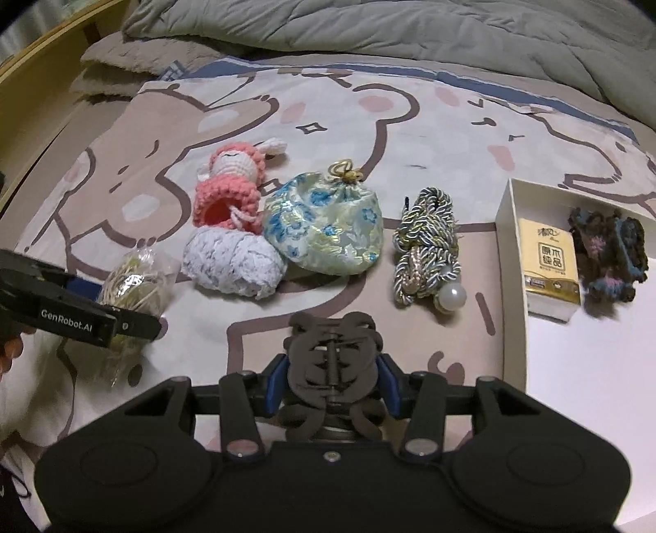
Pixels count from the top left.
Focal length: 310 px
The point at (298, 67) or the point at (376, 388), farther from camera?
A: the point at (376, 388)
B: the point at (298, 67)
B: the point at (298, 67)
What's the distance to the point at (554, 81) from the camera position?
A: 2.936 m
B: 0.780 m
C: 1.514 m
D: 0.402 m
D: 0.402 m
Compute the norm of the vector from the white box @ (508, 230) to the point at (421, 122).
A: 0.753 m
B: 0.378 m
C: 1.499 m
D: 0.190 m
D: 0.190 m
